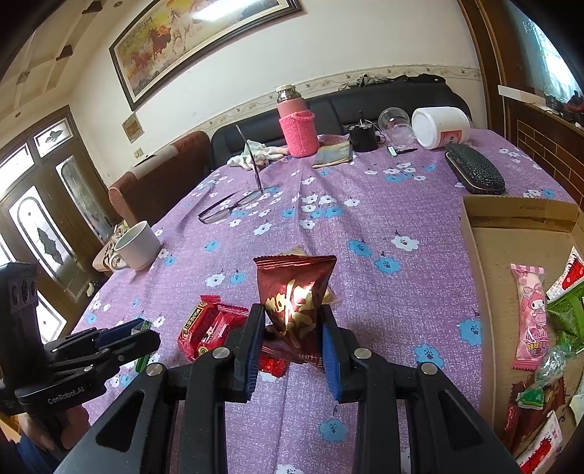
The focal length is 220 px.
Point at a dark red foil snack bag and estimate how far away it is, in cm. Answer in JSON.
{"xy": [292, 283], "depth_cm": 11.0}
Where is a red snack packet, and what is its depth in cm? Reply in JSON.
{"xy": [205, 311], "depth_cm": 20.5}
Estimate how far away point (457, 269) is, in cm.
16.0
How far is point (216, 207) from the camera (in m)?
0.448
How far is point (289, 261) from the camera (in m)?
0.122
